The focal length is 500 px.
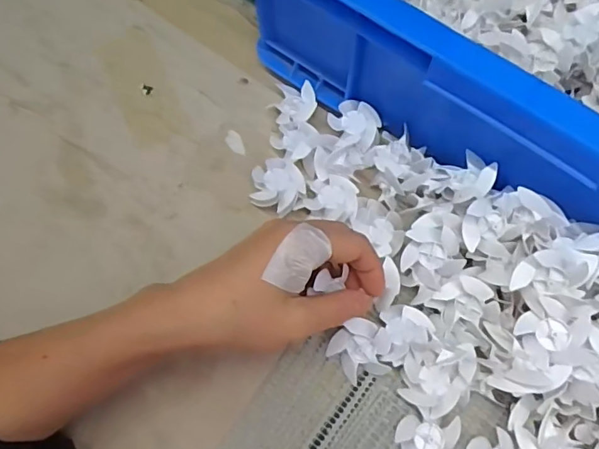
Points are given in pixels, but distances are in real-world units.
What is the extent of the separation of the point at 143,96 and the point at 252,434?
26.8cm

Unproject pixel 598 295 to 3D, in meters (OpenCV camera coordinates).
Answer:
(0.175, 0.042, 0.291)

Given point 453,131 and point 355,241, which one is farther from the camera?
point 453,131

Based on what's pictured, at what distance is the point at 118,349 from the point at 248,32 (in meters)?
0.284

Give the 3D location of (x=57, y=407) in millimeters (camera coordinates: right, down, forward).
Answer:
(-128, 97, 264)

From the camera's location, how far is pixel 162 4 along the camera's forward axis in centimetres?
43.7

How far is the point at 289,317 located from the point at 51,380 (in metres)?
0.126

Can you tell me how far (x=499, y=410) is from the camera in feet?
1.020

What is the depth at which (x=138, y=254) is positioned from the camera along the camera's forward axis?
0.352 metres

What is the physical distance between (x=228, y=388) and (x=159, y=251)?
0.356ft

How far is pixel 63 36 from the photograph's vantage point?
433mm

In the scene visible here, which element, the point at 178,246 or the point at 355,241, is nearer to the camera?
the point at 355,241

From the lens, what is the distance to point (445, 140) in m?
0.365

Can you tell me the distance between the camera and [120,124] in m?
0.386

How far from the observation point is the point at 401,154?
365 millimetres

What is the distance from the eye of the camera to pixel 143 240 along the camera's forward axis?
1.165ft

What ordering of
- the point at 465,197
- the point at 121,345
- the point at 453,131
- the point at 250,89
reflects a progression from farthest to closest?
the point at 250,89, the point at 453,131, the point at 465,197, the point at 121,345

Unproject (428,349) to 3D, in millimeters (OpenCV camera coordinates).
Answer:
(78, 75, 298)

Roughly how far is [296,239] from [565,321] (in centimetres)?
16.0

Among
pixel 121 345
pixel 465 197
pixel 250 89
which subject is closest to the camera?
pixel 121 345

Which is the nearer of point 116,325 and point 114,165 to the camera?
point 116,325

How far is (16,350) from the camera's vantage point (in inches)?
10.51

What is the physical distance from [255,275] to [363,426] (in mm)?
124
